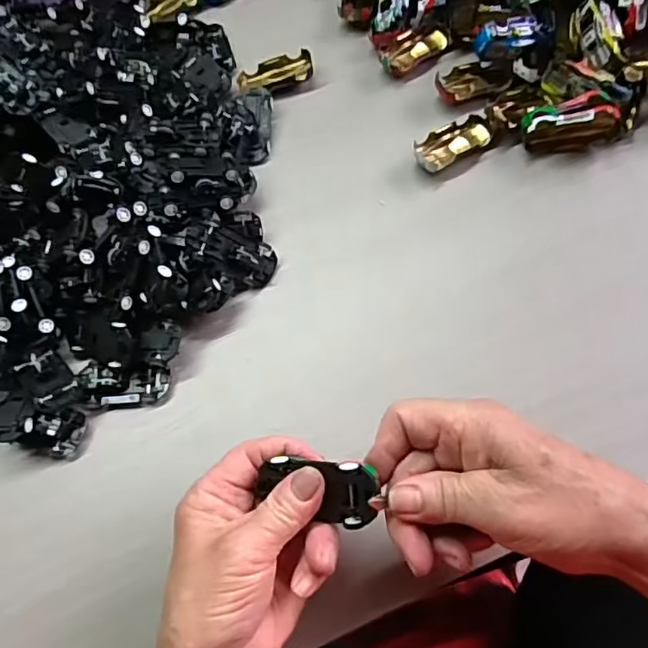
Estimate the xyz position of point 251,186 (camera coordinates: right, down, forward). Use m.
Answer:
(-0.054, -0.102, 0.432)

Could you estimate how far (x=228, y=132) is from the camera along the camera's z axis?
44.0cm

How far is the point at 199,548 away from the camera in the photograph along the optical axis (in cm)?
27.4

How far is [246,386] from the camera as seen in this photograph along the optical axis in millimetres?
384

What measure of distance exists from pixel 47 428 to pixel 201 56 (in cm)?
32.8

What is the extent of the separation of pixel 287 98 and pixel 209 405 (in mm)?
265

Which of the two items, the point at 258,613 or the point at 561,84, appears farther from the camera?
the point at 561,84

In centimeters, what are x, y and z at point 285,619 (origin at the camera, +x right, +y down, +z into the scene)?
(-1.8, 14.3, 27.9)

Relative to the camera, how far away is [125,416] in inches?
15.32

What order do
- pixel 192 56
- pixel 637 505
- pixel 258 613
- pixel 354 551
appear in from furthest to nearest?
pixel 192 56 > pixel 354 551 > pixel 258 613 > pixel 637 505

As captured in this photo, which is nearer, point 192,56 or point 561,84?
point 561,84

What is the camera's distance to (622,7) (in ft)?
1.368

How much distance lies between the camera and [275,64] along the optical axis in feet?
1.602

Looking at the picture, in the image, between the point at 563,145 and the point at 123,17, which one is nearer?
the point at 563,145

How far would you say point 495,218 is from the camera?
412 mm

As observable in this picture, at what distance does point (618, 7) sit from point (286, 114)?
0.257 meters

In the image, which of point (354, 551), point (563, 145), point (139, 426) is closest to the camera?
point (354, 551)

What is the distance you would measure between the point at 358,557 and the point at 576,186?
0.966 feet

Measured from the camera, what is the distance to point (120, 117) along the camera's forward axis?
464 mm

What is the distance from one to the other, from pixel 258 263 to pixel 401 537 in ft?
0.708

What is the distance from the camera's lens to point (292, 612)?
28.2cm

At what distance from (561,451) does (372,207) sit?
0.789ft

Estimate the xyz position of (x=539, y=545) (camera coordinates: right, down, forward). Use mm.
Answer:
(90, 93, 241)
